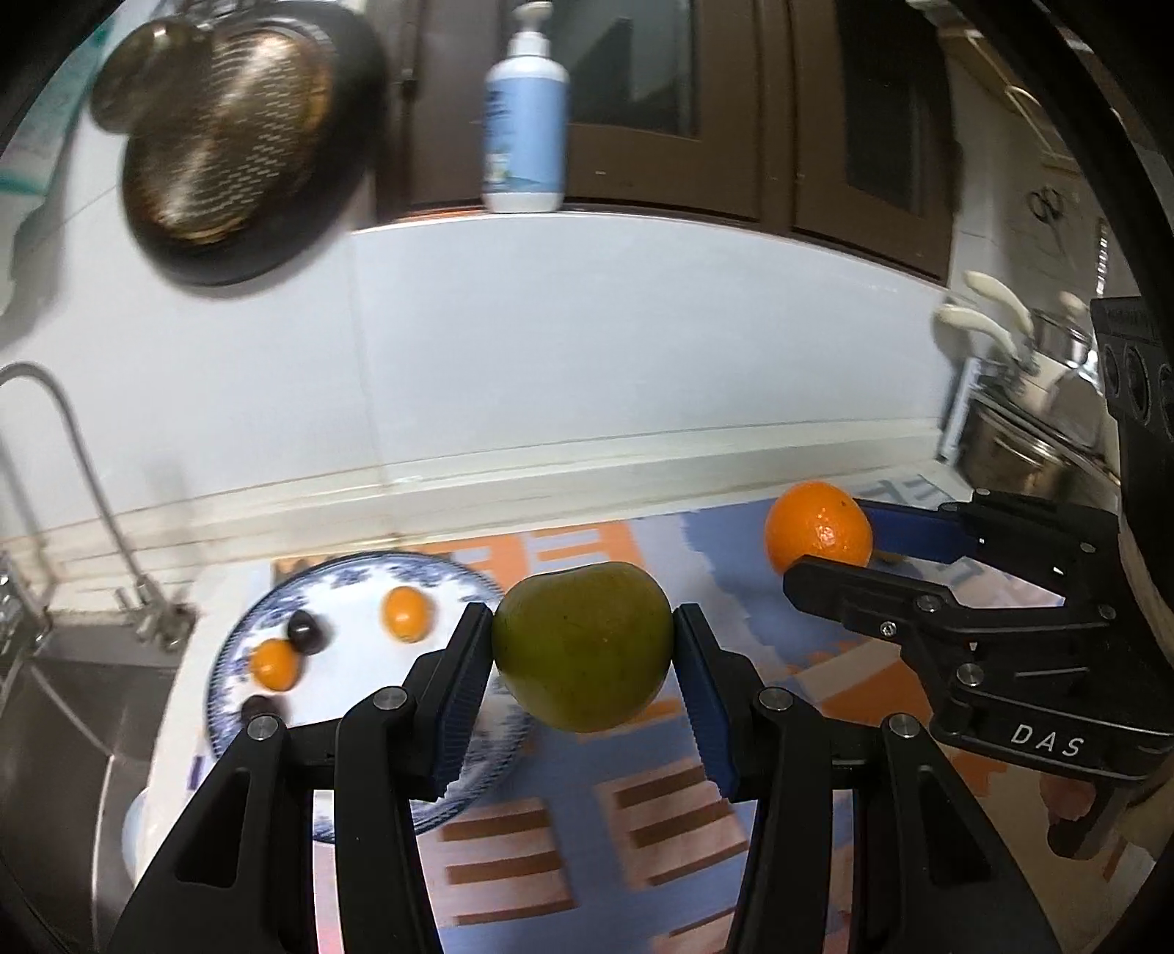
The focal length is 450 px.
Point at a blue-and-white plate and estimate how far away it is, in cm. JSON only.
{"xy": [344, 591], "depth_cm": 28.8}
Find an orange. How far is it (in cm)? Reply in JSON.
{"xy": [813, 518], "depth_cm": 13.5}
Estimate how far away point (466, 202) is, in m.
0.302
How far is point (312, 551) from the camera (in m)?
0.333
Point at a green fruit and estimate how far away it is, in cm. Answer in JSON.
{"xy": [580, 641], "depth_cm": 10.2}
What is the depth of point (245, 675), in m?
0.213
